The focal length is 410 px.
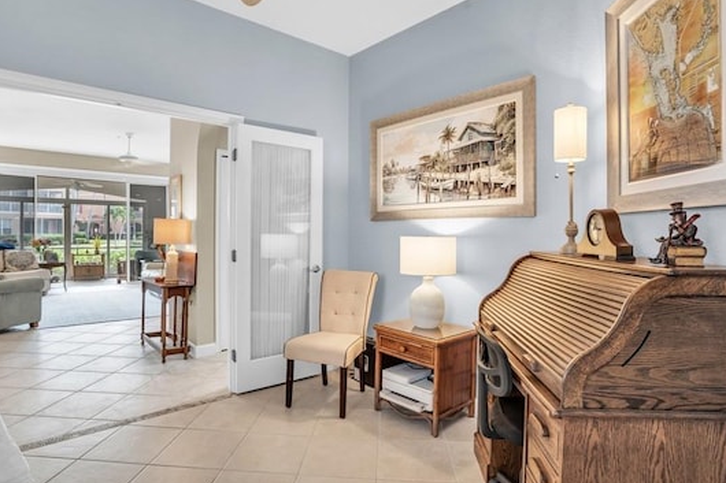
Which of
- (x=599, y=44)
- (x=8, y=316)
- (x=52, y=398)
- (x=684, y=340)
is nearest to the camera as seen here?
(x=684, y=340)

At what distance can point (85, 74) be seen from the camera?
2.55 metres

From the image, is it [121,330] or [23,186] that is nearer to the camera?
[121,330]

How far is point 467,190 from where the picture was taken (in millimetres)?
2901

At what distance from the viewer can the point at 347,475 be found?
7.10 ft

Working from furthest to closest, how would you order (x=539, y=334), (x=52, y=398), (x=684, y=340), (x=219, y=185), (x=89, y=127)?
(x=89, y=127) → (x=219, y=185) → (x=52, y=398) → (x=539, y=334) → (x=684, y=340)

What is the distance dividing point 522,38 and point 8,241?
977cm

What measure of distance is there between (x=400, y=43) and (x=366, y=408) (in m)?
2.90

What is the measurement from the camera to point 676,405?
3.70 feet

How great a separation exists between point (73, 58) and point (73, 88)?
0.19m

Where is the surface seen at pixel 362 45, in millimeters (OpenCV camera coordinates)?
(-3, -1762, 3653)

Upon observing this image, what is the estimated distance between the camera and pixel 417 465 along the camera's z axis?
88.7 inches

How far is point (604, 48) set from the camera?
197 centimetres

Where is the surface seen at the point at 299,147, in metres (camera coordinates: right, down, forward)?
(-0.54, -0.81, 3.50)

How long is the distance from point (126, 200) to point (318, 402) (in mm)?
8310

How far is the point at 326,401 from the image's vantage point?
10.2 feet

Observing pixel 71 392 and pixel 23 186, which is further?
pixel 23 186

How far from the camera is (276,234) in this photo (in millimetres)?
3424

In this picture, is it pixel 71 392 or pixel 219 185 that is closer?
pixel 71 392

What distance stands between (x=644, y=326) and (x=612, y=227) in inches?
19.8

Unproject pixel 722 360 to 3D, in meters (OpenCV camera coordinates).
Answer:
(0.99, 0.33, 1.12)

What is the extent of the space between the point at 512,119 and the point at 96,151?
8367 mm

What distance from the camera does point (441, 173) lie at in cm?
307
